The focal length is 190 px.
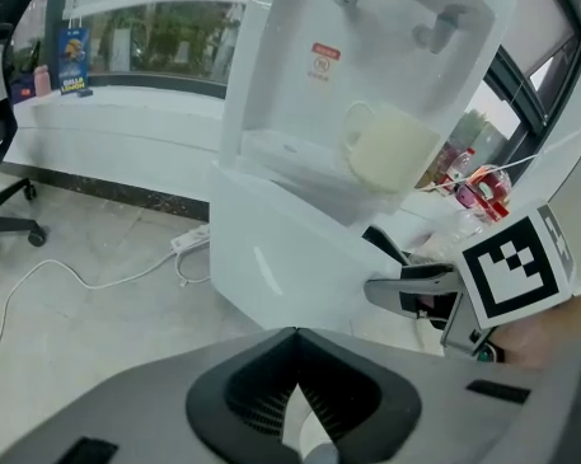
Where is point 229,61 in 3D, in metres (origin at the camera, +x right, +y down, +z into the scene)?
(-0.248, -0.685, 0.607)

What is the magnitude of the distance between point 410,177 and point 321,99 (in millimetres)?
151

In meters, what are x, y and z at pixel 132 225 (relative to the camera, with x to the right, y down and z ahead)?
(-0.569, -0.025, 0.586)

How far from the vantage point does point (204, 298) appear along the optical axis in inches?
20.05

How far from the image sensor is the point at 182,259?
56.6 centimetres

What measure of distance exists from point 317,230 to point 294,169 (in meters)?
0.09

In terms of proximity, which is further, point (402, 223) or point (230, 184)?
point (402, 223)

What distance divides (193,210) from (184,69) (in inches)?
23.80

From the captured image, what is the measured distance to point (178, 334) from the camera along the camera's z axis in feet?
1.38

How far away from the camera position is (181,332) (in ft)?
1.40

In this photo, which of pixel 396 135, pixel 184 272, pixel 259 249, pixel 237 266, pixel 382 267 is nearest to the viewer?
pixel 396 135

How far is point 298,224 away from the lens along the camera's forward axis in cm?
23.7

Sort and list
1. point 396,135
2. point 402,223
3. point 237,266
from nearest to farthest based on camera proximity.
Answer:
point 396,135, point 237,266, point 402,223

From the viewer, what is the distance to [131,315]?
1.324 ft

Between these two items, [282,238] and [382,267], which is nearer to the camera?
[382,267]

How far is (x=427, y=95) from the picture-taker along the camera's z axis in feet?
0.63

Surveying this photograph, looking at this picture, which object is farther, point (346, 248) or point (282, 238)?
point (282, 238)

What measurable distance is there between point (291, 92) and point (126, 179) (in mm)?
685

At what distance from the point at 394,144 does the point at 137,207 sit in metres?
0.85

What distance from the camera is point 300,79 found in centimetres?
20.5

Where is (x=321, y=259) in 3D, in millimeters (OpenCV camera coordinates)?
(38, 35, 238)

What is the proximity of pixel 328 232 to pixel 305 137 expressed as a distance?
137 mm

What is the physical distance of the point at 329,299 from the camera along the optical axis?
10.06 inches
